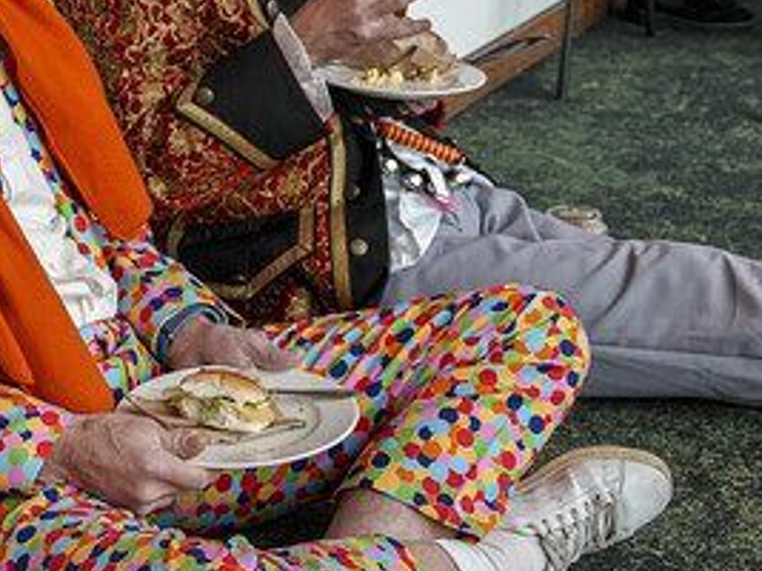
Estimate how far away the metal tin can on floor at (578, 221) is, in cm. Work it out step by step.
Edge pixels: (547, 211), (609, 232)
Physical size ≈ 9.5 cm
Size in the image = √((609 - 547)² + (232 - 211)²) = 65 px
Focal length ≈ 1820 px
Distance from the camera = focal length · physical size / size in the image = 1820 · 9.5 / 65 = 266.0 cm
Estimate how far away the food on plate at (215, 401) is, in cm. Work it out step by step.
Edge pixels: (164, 399), (277, 407)
Physical size ≈ 10.7 cm
Size in the image = √((277 - 164)² + (407 - 399)²) = 113 px
Distance from the camera = focal length · physical size / size in the image = 1820 · 10.7 / 113 = 172.3 cm
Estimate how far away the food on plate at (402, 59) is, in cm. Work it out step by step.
Edge pixels: (359, 69), (447, 45)
Physical size ≈ 11.8 cm
Size in the image = √((447 - 359)² + (69 - 45)²) = 91 px
Distance from the camera = focal length · physical size / size in the image = 1820 · 11.8 / 91 = 236.0 cm
